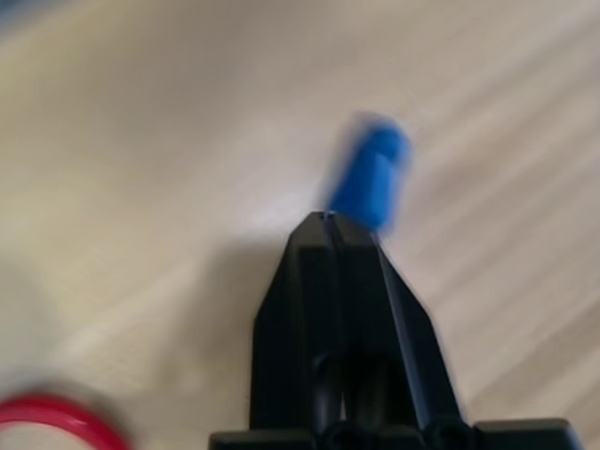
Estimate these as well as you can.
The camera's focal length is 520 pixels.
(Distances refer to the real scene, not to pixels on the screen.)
Straight-line distance, the spot at 186,23 to the spot at 228,36: 0.014m.
The camera is separated from the spot at 362,21 by 0.169m.
In camera coordinates, the spot at 140,286 has a depth of 0.167m.
From the viewpoint of this photo, the spot at 237,165 is 0.167m away.
The depth of the spot at 590,341 is 0.161m.
The spot at 186,23 is at a depth of 0.167m.
